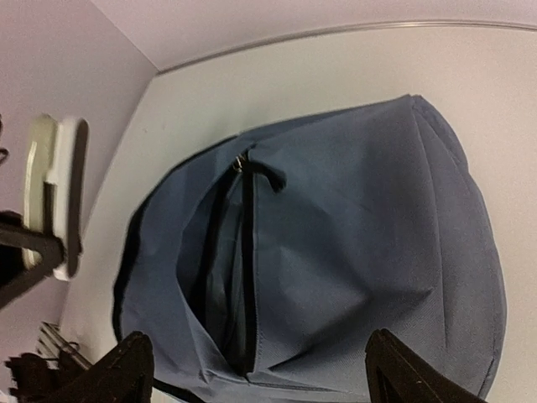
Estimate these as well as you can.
right shift needed to reach the bag seen at (312, 232)? Answer yes or no.

yes

remaining TCP advance to the bag seen at (312, 232) in cm?

10.6 centimetres

